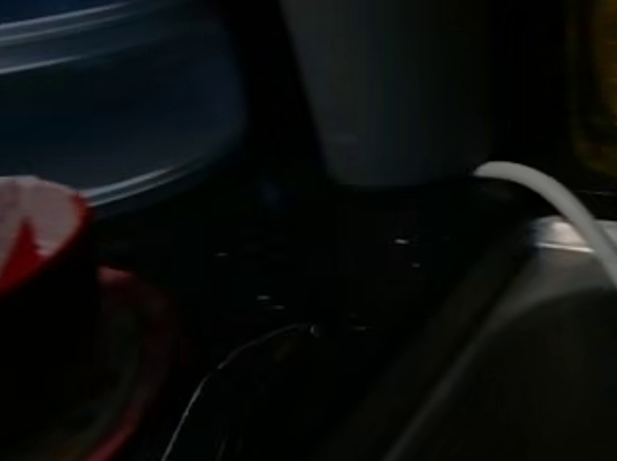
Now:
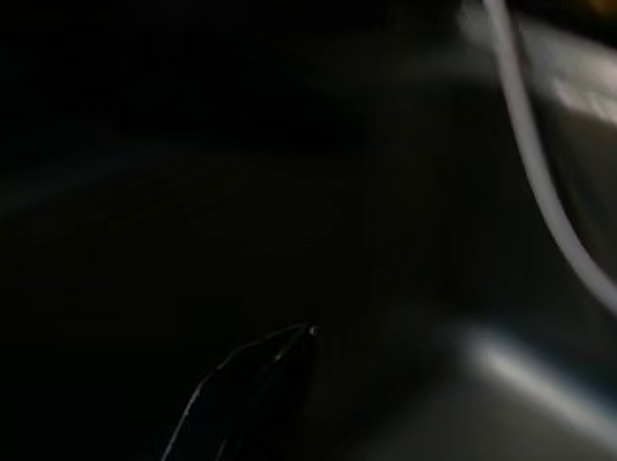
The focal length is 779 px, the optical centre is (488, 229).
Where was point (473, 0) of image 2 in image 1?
[542, 215]
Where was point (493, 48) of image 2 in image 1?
[587, 259]
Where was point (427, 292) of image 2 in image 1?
out of view
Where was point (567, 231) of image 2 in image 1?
out of view
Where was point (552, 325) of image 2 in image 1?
out of view
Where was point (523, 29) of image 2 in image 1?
[611, 230]
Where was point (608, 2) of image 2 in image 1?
out of view
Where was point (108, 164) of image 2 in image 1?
out of view
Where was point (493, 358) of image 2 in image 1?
out of view
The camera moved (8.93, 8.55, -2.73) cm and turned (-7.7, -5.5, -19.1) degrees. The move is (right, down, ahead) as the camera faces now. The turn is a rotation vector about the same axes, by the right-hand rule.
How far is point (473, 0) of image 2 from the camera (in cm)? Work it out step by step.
Same point in image 1: (542, 215)
Lens distortion: small
Without the rotation = (542, 215) rotated by (7.7, 5.5, 19.1) degrees = (637, 142)
Parallax in x = 637 − 473 = 164 px
Pixels from centre = 637 − 488 = 149 px
Depth = (focal length × move right − pixels from centre × move ahead) / parallax = (779 × 8.93 − 149 × (-2.73)) / 164 = (6956.47 − (-406.77)) / 164 = 7363.24 / 164 = 44.9 cm
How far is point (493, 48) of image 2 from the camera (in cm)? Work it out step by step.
Same point in image 1: (587, 259)
Lens distortion: small
Without the rotation = (587, 259) rotated by (7.7, 5.5, 19.1) degrees = (665, 199)
Parallax in x = 665 − 493 = 172 px
Pixels from centre = 665 − 488 = 177 px
Depth = (focal length × move right − pixels from centre × move ahead) / parallax = (779 × 8.93 − 177 × (-2.73)) / 172 = (6956.47 − (-483.21)) / 172 = 7439.68 / 172 = 43.3 cm
